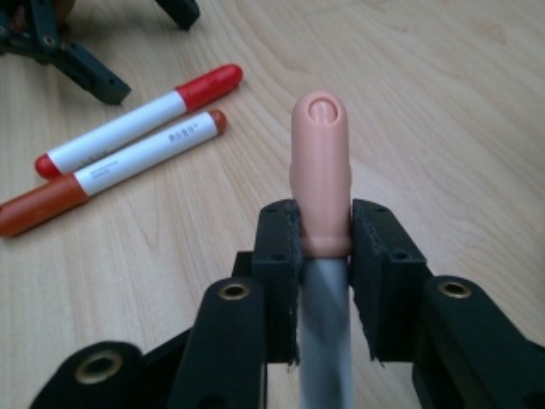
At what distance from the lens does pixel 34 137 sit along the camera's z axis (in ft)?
0.774

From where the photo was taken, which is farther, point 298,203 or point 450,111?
point 450,111

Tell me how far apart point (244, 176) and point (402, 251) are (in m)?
0.147

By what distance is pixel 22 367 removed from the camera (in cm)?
16.0

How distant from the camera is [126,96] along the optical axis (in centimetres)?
24.0

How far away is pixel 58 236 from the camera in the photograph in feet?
0.642

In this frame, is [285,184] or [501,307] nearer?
[501,307]

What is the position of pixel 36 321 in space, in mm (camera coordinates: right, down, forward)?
(-106, 52, 171)

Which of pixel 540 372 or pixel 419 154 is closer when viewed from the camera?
pixel 540 372

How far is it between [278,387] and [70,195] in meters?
0.140

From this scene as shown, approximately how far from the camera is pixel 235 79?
247 millimetres

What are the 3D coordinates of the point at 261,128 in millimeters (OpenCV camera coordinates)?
(-7, -48, 235)

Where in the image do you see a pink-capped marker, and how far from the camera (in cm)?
(321, 171), 10.3 cm

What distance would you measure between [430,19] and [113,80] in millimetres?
251

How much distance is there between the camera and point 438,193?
20.3 centimetres

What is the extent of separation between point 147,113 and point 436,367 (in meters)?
0.208

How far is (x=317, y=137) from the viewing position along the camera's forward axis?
108mm

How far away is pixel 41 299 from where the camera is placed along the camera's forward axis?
0.580 feet
